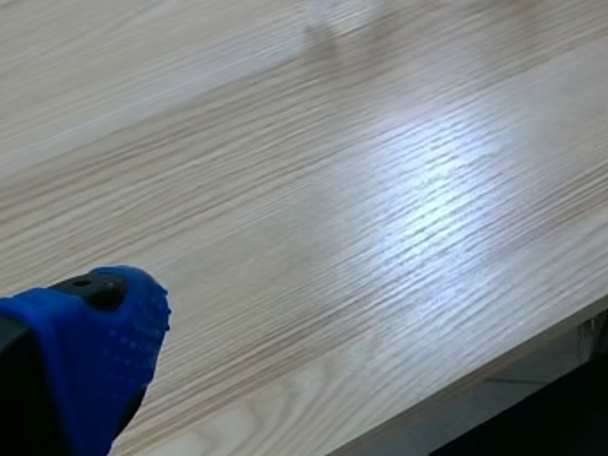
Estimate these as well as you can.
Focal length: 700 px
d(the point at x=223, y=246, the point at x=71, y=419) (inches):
8.7
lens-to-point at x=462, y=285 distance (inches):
11.2
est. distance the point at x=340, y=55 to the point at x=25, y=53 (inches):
7.0
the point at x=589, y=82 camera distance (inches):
13.3
